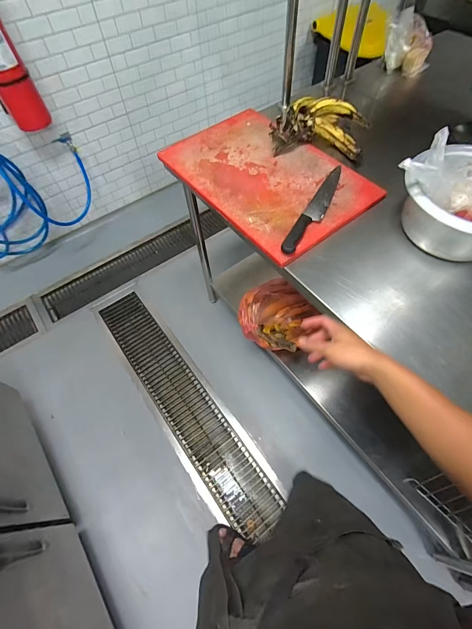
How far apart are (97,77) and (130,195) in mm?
655

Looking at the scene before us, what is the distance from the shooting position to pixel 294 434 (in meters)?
1.35

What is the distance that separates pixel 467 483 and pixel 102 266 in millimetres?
2021

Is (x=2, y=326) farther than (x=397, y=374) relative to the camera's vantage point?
Yes

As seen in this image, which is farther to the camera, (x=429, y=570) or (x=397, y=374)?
(x=429, y=570)

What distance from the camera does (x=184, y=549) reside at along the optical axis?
1187 millimetres

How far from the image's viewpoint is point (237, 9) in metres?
1.74

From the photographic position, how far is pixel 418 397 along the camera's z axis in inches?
15.84

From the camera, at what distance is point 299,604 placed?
323 millimetres

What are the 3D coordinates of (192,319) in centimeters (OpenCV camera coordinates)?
(-22.4, 2.7, 158.7)

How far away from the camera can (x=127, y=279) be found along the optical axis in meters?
1.96

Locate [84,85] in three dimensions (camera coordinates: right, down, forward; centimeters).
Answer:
(-73.5, -111.5, 150.8)

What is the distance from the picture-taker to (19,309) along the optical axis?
1747 millimetres

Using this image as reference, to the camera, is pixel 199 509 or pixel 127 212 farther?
pixel 127 212

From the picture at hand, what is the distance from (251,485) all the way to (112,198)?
5.976 ft

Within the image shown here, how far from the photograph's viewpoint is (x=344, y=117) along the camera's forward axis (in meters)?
1.01

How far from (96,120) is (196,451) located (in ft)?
5.69

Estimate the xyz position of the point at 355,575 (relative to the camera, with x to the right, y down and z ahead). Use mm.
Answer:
(129, 280, 333)

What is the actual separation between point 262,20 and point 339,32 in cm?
109.6

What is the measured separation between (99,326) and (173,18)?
1639 millimetres

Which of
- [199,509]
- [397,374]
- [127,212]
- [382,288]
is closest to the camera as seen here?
[397,374]

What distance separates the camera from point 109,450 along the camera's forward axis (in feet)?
4.51

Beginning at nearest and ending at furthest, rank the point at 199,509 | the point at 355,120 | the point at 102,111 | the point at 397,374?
1. the point at 397,374
2. the point at 355,120
3. the point at 199,509
4. the point at 102,111
